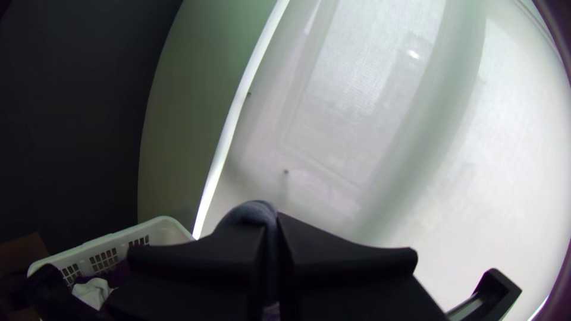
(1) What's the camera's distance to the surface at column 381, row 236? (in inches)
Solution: 18.7 inches
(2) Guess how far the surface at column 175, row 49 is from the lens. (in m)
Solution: 0.727 metres
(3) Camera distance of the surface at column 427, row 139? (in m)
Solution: 0.381 metres
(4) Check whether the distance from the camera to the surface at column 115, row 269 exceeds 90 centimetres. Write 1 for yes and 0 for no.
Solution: 0
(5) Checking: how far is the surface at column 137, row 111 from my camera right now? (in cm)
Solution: 86.3 centimetres
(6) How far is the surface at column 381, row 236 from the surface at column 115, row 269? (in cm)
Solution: 77.9 centimetres
